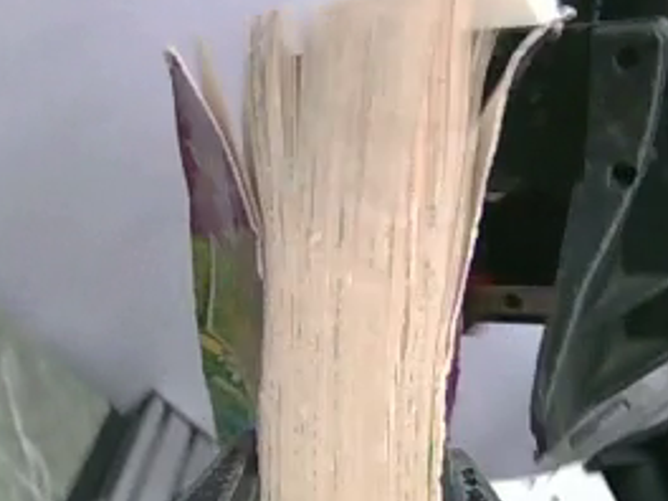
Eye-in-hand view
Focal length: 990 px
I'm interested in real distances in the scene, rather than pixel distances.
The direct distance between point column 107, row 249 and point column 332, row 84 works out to 66.3 cm.
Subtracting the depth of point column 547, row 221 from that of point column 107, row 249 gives 45.2 cm.
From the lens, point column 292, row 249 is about 13.9 cm away.
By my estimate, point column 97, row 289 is 79.0 cm from the camera.
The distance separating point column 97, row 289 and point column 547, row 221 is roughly 53.0 cm.
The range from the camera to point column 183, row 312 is 79.5 cm.
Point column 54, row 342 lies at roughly 80.2 cm from the camera.
